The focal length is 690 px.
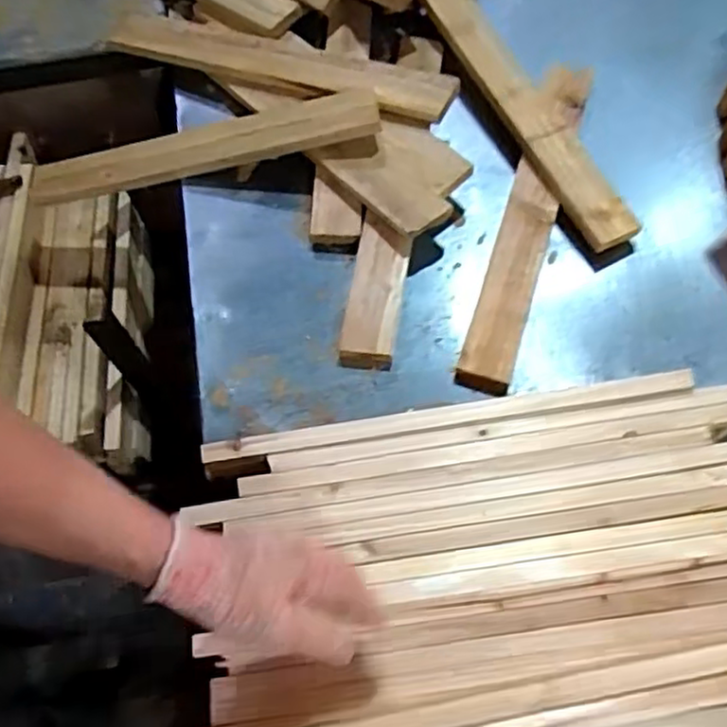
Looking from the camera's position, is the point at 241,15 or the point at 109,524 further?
the point at 241,15

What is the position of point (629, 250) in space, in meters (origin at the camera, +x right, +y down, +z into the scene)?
(0.307, -0.131, 0.797)

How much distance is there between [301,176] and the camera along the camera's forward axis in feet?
2.766

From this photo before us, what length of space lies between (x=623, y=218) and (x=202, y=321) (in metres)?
0.484

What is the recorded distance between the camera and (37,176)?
92.4cm

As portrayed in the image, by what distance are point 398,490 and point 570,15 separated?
0.800m

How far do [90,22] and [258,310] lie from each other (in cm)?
59.6

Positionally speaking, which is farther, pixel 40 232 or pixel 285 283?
pixel 40 232

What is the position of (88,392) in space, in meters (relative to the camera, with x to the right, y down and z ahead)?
(-0.352, 0.037, 0.883)

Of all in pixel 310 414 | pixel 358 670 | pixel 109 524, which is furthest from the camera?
pixel 310 414

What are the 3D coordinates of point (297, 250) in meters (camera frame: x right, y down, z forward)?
(-0.077, -0.133, 0.808)

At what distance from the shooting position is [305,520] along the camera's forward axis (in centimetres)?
62.5

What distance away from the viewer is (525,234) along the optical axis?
31.13 inches

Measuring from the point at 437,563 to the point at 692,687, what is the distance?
0.696 ft

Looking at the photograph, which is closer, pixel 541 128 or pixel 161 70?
pixel 541 128

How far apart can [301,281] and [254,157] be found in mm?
172

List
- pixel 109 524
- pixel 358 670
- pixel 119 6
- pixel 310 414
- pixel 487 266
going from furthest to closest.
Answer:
pixel 119 6, pixel 487 266, pixel 310 414, pixel 358 670, pixel 109 524

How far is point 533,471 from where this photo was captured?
2.085 feet

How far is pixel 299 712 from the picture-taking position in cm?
55.5

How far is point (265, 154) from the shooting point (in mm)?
835

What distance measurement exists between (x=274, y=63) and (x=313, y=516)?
1.914 ft

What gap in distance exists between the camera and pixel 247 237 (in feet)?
2.672

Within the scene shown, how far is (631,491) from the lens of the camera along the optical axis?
63.0 centimetres
